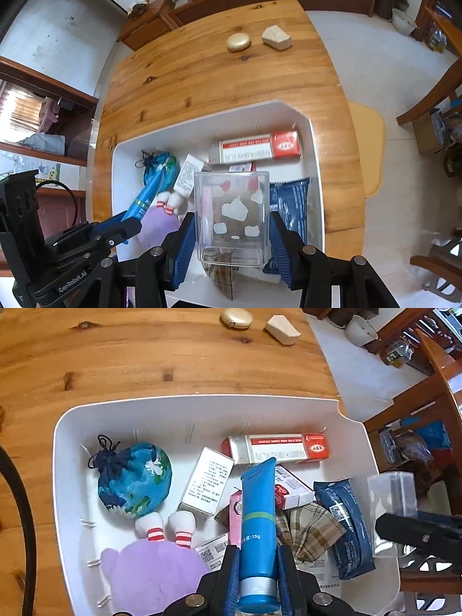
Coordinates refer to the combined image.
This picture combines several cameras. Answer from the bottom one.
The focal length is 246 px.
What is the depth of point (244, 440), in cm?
25.5
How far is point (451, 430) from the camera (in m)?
0.614
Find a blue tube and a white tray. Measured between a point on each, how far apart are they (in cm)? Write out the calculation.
Blue tube: at (257, 526), depth ≈ 11.8 cm
White tray: at (68, 503), depth ≈ 14.6 cm
Difference in the image plane ≈ 14.3 cm
Depth difference = 14.6 − 11.8 = 2.8 cm
Straight-line distance = √(difference in the image plane² + depth difference²) = √(14.3² + 2.8²) = 14.6 cm
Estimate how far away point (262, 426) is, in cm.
25.7
